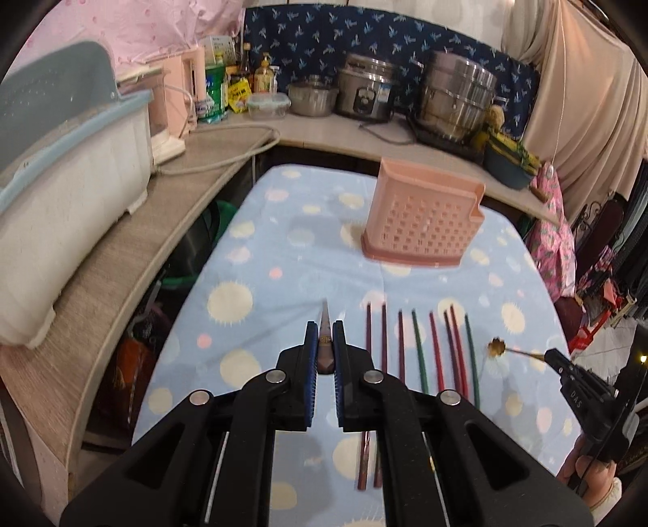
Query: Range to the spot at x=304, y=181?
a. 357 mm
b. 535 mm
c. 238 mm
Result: b. 535 mm
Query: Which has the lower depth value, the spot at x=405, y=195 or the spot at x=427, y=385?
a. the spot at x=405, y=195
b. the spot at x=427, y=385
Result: b. the spot at x=427, y=385
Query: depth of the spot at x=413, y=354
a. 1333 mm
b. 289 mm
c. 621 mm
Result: b. 289 mm
